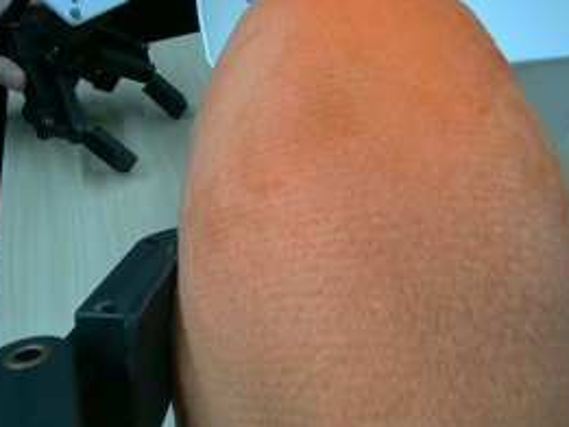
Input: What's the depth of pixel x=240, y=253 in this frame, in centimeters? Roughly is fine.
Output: Approximately 6 centimeters.
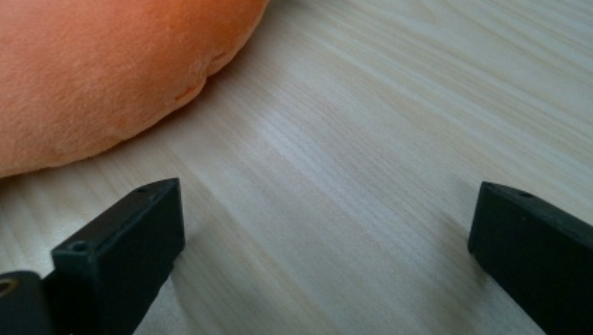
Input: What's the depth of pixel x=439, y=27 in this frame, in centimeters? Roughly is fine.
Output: Approximately 15 centimeters.
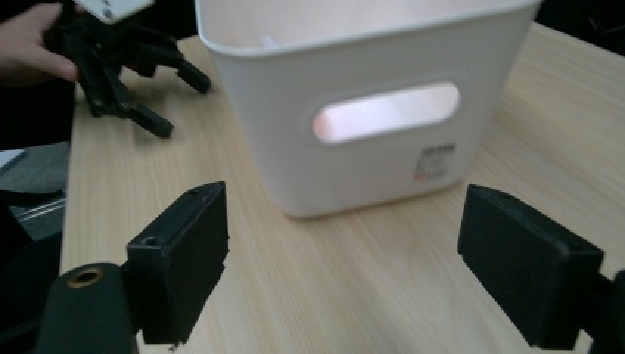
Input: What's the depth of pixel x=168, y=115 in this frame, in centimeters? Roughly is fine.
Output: Approximately 37 centimeters.
